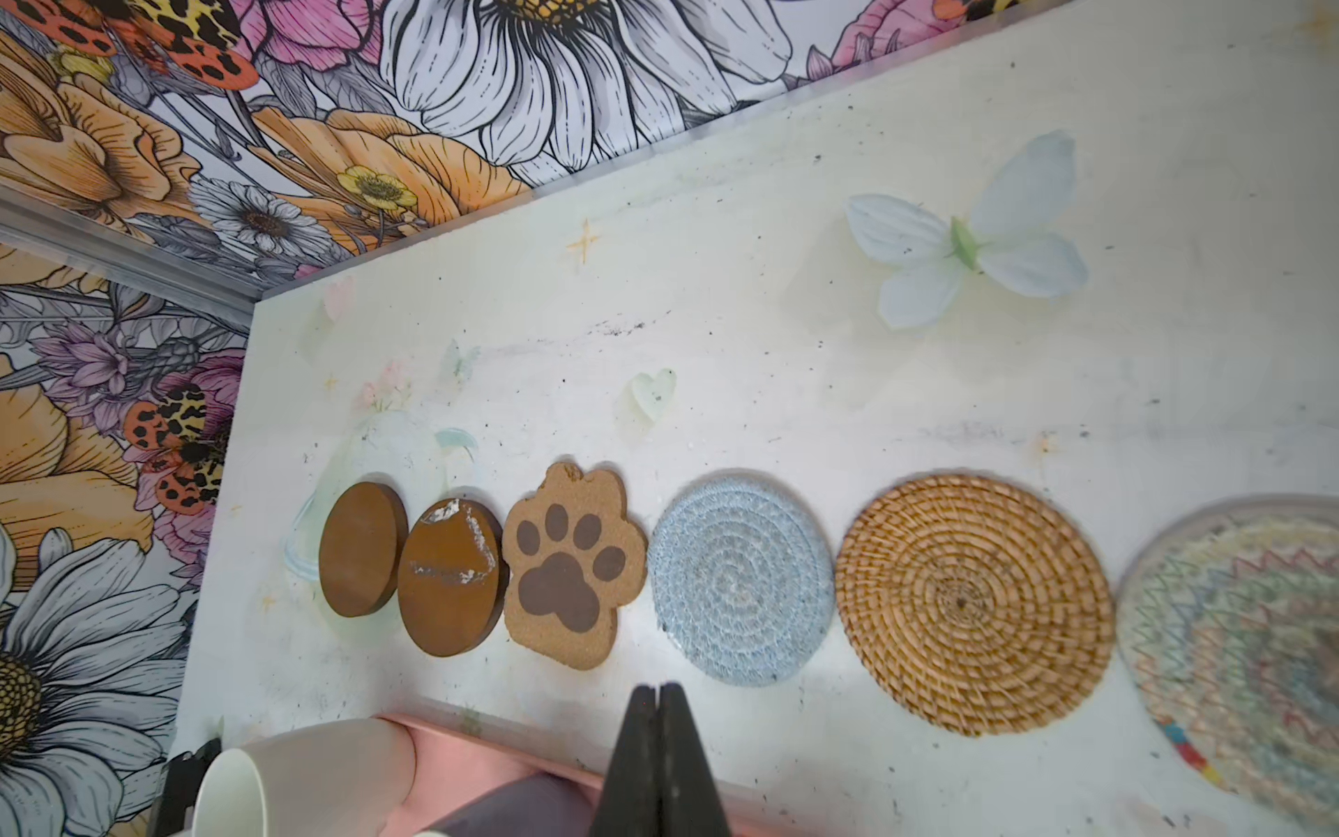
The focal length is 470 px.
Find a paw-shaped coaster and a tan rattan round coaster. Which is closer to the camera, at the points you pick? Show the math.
Paw-shaped coaster: pixel (574, 547), depth ≈ 31.5 cm
Tan rattan round coaster: pixel (973, 600), depth ≈ 21.5 cm
Comparison: 21.5 < 31.5
Answer: tan rattan round coaster
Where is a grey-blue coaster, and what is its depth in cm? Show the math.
Location: (741, 559)
Edge pixels: (679, 646), (806, 511)
Span in the image = √((806 - 679)² + (646 - 511)²) = 185 px
Actual span ≈ 10.2 cm
Distance = focal length · actual span / span in the image = 470 · 10.2 / 185 = 25.9 cm
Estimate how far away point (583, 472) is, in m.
0.330
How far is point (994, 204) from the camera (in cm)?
24.2
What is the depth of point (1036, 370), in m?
0.222
